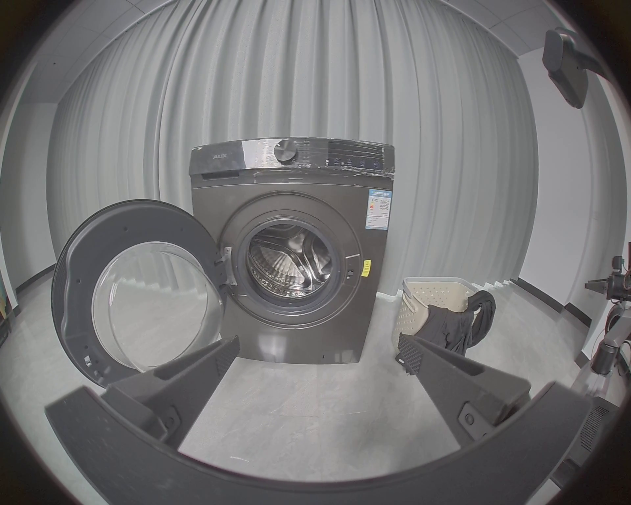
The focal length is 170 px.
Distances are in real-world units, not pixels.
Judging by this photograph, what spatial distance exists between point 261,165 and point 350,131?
69.9 cm

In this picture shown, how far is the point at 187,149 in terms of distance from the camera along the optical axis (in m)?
0.79

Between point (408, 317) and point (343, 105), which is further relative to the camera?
point (343, 105)

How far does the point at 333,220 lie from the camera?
0.47 m

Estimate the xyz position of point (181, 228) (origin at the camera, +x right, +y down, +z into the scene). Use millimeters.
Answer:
(-309, -54, 329)

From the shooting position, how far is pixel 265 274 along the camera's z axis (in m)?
0.67

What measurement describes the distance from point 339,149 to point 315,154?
0.07 m

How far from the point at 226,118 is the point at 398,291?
1.67 metres

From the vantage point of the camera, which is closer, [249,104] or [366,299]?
[366,299]

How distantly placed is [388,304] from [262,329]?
894mm

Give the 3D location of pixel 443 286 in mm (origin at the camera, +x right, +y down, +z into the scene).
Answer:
(659, 179, 740)

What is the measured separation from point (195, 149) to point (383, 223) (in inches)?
23.38

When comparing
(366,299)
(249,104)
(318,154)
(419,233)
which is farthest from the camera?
(419,233)

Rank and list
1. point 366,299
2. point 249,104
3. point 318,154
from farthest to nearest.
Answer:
point 249,104 > point 366,299 > point 318,154

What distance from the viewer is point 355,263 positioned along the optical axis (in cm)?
51.1

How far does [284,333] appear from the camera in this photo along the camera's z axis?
0.59 metres

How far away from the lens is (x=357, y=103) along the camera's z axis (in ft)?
2.62

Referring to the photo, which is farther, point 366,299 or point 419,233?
point 419,233

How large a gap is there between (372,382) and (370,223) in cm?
64.2

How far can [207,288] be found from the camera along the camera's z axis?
376 mm

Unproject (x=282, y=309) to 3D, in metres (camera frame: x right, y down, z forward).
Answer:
(-0.113, 0.199, 0.565)

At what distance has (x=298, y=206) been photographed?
18.07 inches

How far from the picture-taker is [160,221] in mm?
278
